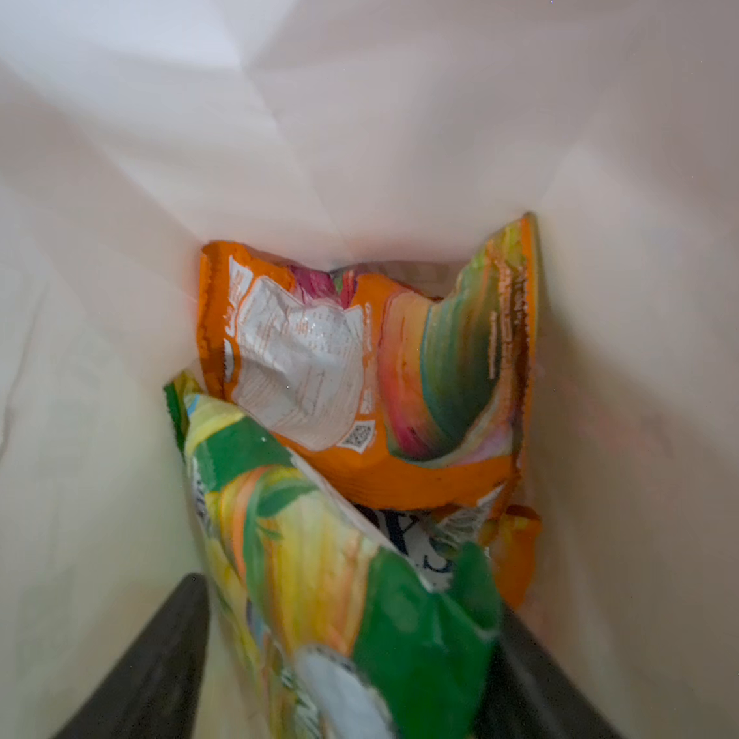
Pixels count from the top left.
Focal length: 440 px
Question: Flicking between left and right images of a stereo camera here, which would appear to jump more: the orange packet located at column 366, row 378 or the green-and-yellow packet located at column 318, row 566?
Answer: the green-and-yellow packet

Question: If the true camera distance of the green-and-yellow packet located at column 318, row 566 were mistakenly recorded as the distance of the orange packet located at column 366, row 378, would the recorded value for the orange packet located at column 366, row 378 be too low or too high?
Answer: too low

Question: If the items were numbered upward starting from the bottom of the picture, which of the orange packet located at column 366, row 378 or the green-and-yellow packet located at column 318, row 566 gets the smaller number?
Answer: the green-and-yellow packet

